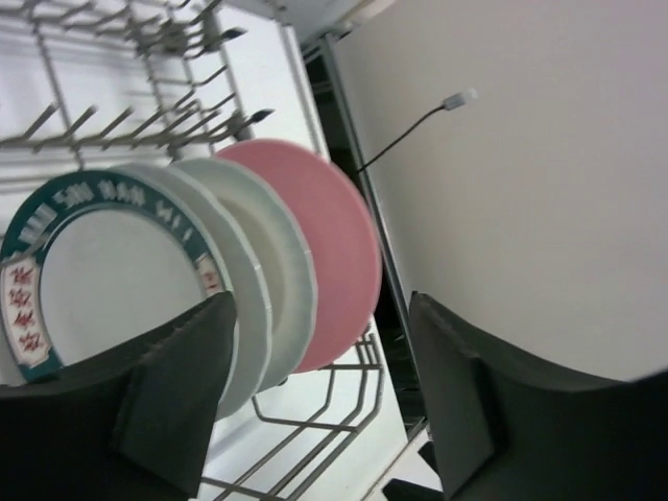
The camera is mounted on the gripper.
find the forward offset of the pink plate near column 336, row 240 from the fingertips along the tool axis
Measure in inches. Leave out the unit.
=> 5.0
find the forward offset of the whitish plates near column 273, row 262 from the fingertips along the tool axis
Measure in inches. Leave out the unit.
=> 3.5
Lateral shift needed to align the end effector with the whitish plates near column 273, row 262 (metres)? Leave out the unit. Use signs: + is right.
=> -0.035
